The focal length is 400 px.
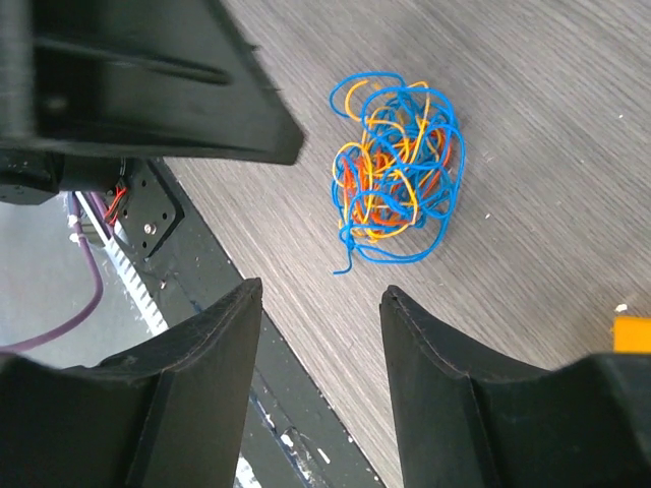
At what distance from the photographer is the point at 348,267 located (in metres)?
0.276

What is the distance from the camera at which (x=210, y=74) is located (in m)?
0.113

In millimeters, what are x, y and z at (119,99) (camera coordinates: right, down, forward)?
(-55, -39, 105)

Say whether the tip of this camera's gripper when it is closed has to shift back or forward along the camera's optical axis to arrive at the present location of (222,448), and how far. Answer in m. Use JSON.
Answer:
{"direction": "back", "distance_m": 0.053}

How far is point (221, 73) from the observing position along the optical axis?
0.374 feet

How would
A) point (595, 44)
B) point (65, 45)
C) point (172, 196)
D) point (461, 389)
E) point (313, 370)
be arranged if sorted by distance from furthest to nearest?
1. point (172, 196)
2. point (313, 370)
3. point (595, 44)
4. point (65, 45)
5. point (461, 389)

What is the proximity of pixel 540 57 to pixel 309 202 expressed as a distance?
0.164m

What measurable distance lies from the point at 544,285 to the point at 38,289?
550 mm

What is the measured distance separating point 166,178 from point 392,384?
30.6 centimetres

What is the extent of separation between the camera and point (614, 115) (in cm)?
19.5

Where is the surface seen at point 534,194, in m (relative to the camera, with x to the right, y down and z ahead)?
(0.113, -0.027, 0.216)

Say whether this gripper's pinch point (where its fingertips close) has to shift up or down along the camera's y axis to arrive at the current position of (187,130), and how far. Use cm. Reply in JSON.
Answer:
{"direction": "up", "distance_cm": 5.1}

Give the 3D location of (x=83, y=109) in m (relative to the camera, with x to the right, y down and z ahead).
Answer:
(-0.062, -0.034, 0.101)

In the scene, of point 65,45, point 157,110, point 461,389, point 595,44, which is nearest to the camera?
point 461,389

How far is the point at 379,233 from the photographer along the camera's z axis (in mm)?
257

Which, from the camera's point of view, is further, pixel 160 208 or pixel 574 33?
pixel 160 208

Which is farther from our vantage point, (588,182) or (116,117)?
(588,182)

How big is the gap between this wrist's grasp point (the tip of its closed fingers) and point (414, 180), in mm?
116

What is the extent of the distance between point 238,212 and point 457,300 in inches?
7.09

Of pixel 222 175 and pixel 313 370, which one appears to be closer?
pixel 313 370

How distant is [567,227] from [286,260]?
0.605 feet

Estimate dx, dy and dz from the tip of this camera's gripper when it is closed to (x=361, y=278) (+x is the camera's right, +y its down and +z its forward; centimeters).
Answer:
(2.6, 0.5, 12.3)

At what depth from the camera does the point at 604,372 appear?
0.116 feet

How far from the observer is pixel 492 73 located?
22.1 centimetres

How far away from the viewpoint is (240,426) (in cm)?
11.8

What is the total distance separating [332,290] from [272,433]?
0.444 feet

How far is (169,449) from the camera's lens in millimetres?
66
